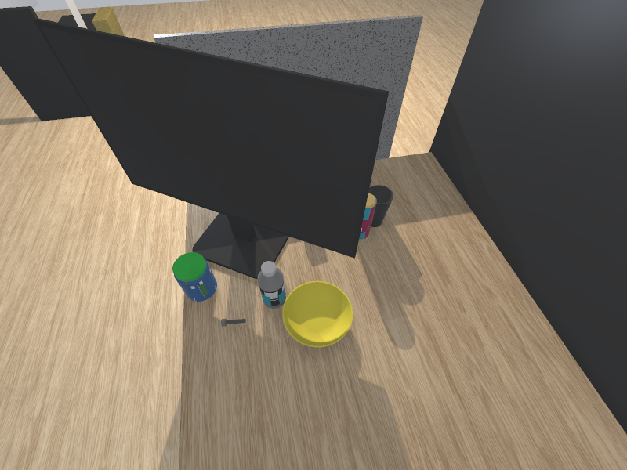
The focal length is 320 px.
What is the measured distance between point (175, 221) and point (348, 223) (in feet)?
5.056

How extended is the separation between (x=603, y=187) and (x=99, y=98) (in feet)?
3.146

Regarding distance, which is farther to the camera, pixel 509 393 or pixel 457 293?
pixel 457 293

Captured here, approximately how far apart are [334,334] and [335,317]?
4.5 cm

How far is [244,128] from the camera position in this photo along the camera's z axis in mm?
543

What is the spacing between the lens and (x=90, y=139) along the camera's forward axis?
92.61 inches

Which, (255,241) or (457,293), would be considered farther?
(255,241)

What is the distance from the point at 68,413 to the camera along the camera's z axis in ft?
4.200

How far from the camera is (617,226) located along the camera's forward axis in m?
0.558

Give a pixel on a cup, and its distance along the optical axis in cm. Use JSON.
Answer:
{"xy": [382, 198], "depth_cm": 87.8}

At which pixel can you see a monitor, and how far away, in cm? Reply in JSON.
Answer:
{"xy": [231, 140], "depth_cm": 57.8}

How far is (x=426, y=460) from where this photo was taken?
0.576 m

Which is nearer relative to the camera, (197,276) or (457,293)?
(197,276)

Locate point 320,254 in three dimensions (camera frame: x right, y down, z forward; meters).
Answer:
(0.020, 0.051, 0.845)

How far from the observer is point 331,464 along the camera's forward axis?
57.2 centimetres

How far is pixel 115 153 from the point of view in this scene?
2.500ft

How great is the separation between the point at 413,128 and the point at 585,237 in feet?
6.711

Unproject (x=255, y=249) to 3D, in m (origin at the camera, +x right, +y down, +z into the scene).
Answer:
(-0.151, 0.038, 0.841)

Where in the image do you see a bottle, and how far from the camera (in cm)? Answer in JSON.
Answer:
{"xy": [271, 285], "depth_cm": 67.1}

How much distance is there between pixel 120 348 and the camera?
1437 mm

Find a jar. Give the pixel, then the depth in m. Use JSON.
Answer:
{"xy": [194, 276], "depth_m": 0.680}
